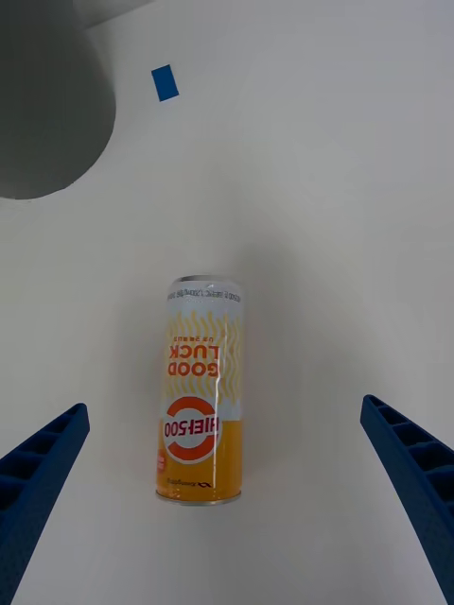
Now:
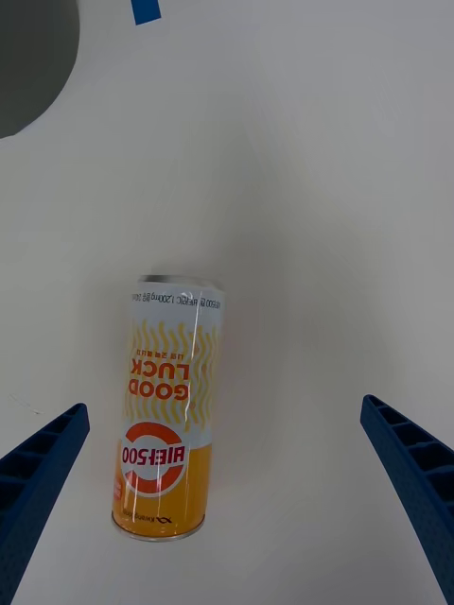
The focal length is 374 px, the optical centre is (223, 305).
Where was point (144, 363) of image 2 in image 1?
[180, 347]
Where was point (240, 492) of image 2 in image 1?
[271, 476]
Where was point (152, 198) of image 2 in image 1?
[178, 227]
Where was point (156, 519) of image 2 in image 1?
[197, 484]
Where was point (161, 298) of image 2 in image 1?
[192, 292]
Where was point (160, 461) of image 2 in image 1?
[198, 430]
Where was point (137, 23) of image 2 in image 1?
[161, 100]
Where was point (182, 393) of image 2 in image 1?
[213, 370]
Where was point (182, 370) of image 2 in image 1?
[212, 350]
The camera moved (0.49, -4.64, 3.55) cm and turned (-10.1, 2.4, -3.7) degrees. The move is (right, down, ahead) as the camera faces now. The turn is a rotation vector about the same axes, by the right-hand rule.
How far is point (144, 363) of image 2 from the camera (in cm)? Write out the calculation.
Match in image 1: (180, 347)
Lens distortion: small
Without the rotation = (180, 347) rotated by (10.1, -2.4, 3.7) degrees = (164, 278)
Shift in y = 278 − 363 = -85 px
Pixels from centre = 278 − 305 = -27 px
Depth = (focal length × move down − pixels from centre × move ahead) / shift = (374 × (-4.64) − (-27) × 3.55) / (-85) = (-1735.36 − (-95.85)) / (-85) = -1639.51 / (-85) = 19.3 cm
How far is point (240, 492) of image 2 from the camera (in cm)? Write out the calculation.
Match in image 1: (271, 476)
Lens distortion: small
Without the rotation = (271, 476) rotated by (10.1, -2.4, 3.7) degrees = (244, 403)
Shift in y = 403 − 492 = -89 px
Pixels from centre = 403 − 305 = 98 px
Depth = (focal length × move down − pixels from centre × move ahead) / shift = (374 × (-4.64) − 98 × 3.55) / (-89) = (-1735.36 − 347.9) / (-89) = -2083.26 / (-89) = 23.4 cm
